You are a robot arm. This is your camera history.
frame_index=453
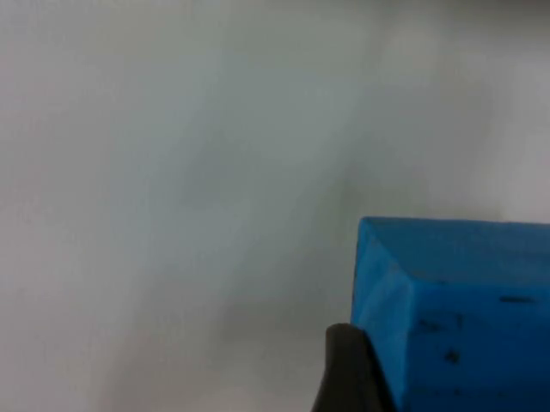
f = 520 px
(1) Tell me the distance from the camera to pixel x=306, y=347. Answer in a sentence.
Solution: The depth of pixel x=306, y=347 is 16.9 cm.
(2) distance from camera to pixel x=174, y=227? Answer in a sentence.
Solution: The range from the camera to pixel x=174, y=227 is 18.2 cm.
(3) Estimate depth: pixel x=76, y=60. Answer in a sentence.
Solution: The photo places pixel x=76, y=60 at a depth of 19.6 cm.
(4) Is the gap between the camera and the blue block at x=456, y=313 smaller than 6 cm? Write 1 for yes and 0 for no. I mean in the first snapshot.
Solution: 0
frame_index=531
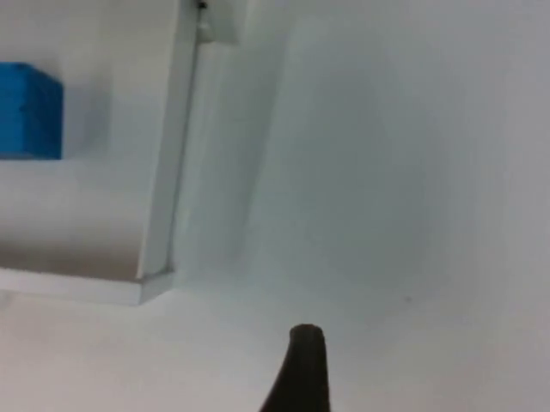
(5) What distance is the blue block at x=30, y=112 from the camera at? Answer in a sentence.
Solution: Relative to the camera, the blue block at x=30, y=112 sits at a depth of 31.0 cm.
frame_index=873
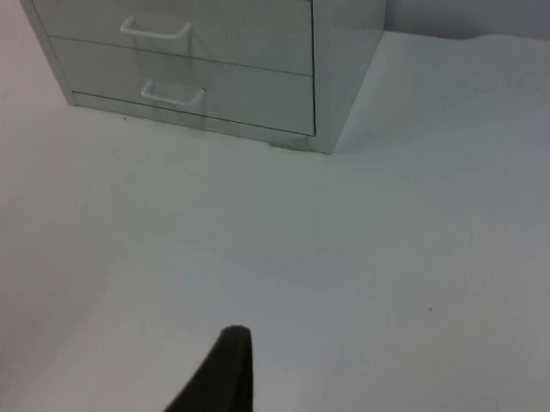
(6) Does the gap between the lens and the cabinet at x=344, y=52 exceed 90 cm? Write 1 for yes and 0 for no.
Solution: 0
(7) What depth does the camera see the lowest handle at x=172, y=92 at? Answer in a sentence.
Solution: In this image, the depth of the lowest handle at x=172, y=92 is roughly 58.2 cm.
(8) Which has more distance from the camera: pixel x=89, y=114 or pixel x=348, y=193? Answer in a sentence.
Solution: Seen from the camera, of pixel x=348, y=193 and pixel x=89, y=114 the further one is pixel x=89, y=114.
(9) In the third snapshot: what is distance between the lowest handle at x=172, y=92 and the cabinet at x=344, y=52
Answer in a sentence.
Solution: The actual distance between the lowest handle at x=172, y=92 and the cabinet at x=344, y=52 is close to 19.3 cm.
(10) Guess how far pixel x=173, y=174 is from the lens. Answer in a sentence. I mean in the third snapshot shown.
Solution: From where the picture was taken, pixel x=173, y=174 is about 57.1 cm away.
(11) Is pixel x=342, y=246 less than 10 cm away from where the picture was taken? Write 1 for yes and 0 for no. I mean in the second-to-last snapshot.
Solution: 0
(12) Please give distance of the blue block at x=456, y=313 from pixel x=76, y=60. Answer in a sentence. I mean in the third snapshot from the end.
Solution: The blue block at x=456, y=313 and pixel x=76, y=60 are 16.9 cm apart.
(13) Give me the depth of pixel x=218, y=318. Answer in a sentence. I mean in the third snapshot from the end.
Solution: Along the camera's viewing axis, pixel x=218, y=318 is 17.2 cm out.
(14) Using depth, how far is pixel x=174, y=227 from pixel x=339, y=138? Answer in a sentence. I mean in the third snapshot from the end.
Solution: Measured point to point, pixel x=174, y=227 and pixel x=339, y=138 are 6.7 cm apart.
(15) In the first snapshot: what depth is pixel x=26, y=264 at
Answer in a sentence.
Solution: From the lens, pixel x=26, y=264 is about 18.0 cm away.
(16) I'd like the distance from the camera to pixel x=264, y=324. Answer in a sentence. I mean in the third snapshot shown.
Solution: Looking through the camera, pixel x=264, y=324 is about 44.0 cm away.
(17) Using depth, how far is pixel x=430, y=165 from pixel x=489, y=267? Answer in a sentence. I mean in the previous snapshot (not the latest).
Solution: The segment joining pixel x=430, y=165 and pixel x=489, y=267 has a length of 7.7 cm.
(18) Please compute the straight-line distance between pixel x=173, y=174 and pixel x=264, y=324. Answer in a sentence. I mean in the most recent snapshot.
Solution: The distance of pixel x=173, y=174 from pixel x=264, y=324 is about 21.6 cm.
